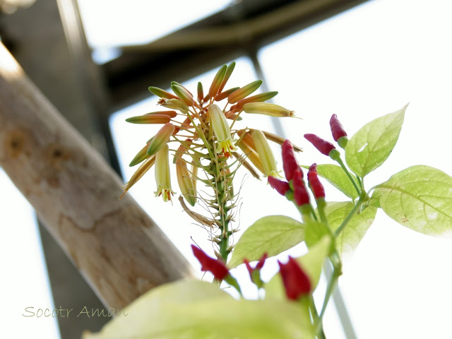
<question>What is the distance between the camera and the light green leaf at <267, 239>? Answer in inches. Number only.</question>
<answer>15.2</answer>
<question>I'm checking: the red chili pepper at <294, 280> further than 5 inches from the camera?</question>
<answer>yes</answer>
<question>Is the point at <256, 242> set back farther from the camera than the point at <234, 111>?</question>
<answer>no</answer>
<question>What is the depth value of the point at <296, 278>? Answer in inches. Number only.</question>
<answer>10.8</answer>
